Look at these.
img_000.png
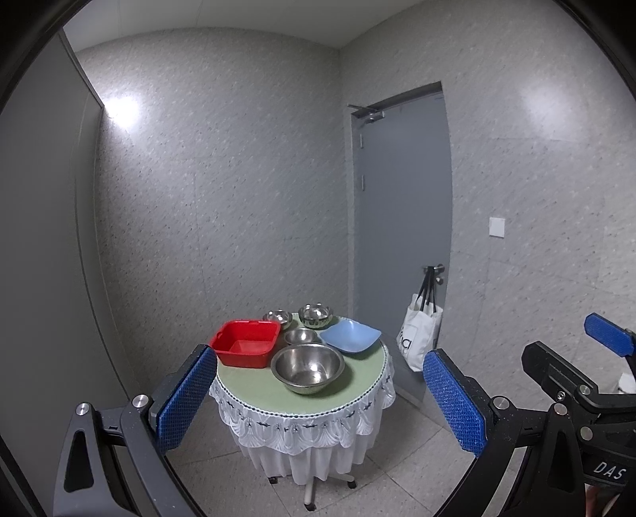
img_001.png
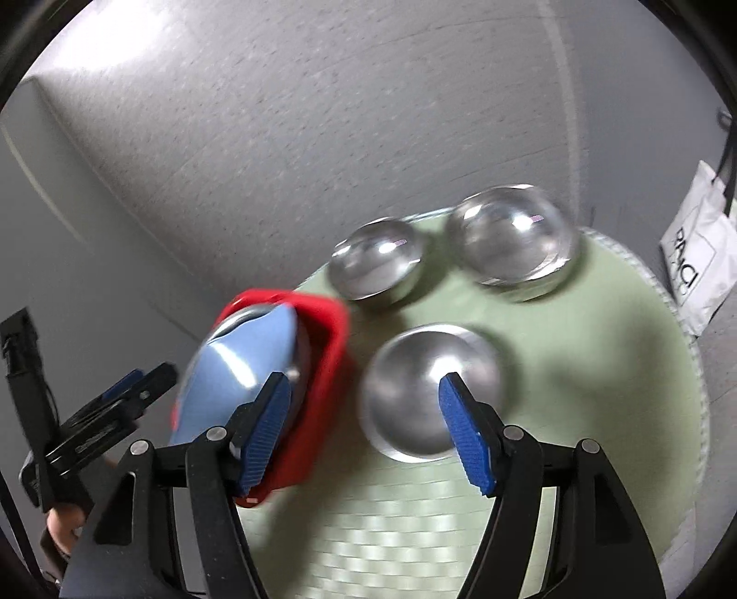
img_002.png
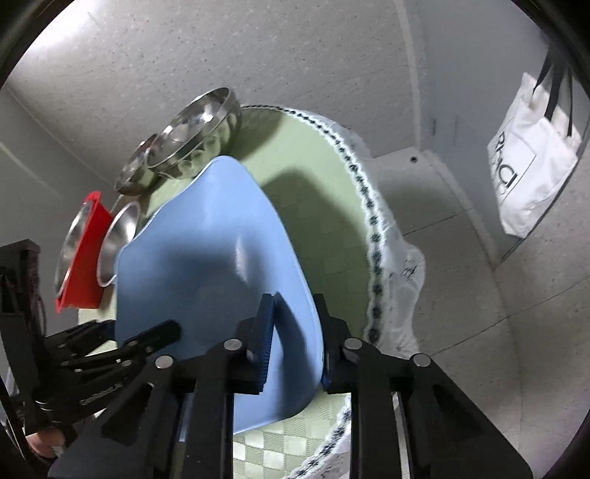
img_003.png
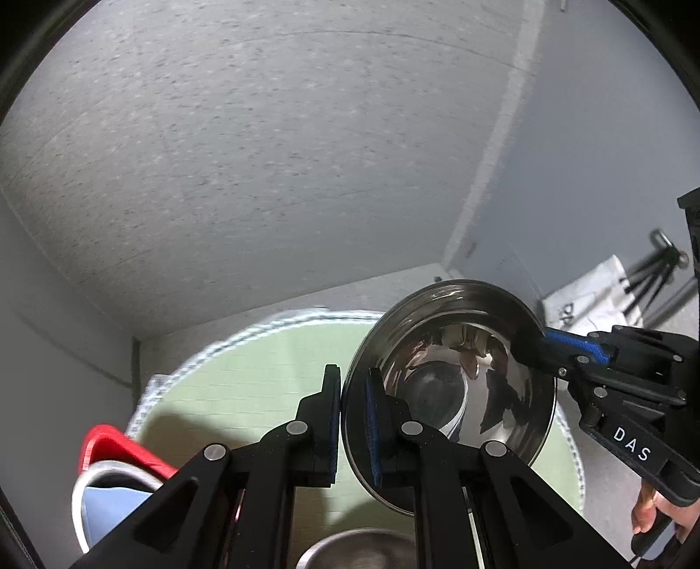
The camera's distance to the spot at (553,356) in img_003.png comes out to 13 cm.
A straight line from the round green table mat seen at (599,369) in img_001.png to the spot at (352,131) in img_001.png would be 93 cm long.
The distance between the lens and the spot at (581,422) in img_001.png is 16 cm.
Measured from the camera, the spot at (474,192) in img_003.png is 96 cm away.
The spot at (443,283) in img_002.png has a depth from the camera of 82 cm.
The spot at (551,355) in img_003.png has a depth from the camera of 13 cm.
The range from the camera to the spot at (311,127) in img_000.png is 154 cm.
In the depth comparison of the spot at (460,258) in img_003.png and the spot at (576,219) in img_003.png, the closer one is the spot at (576,219) in img_003.png.
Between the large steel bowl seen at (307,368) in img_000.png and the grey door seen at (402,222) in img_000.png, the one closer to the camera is the large steel bowl.
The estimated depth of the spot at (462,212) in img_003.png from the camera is 106 cm.
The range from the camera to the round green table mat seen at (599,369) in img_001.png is 18 cm.
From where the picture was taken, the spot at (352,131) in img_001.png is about 80 cm away.
